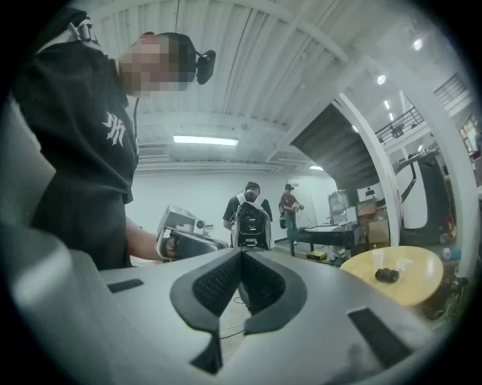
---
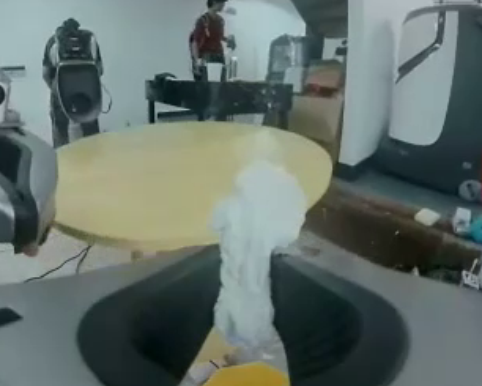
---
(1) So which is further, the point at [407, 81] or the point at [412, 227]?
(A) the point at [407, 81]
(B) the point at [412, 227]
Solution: (A)
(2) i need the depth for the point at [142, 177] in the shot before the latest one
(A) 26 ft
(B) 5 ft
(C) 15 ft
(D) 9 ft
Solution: (D)
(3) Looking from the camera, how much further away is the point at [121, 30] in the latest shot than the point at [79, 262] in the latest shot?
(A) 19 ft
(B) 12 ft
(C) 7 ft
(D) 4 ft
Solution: (D)
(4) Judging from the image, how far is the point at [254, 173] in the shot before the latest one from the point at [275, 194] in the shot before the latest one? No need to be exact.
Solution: 3 ft
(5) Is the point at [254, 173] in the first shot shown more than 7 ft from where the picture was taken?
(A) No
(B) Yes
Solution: (B)
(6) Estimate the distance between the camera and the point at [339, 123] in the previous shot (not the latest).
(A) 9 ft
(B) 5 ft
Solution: (B)
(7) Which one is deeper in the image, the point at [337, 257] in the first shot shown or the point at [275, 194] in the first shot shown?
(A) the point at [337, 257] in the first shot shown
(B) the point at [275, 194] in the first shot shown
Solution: (B)
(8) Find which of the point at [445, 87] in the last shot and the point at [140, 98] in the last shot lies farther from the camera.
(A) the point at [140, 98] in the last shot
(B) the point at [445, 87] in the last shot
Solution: (A)
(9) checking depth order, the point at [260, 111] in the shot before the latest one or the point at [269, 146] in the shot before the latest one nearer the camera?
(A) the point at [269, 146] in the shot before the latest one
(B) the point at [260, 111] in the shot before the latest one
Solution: (B)
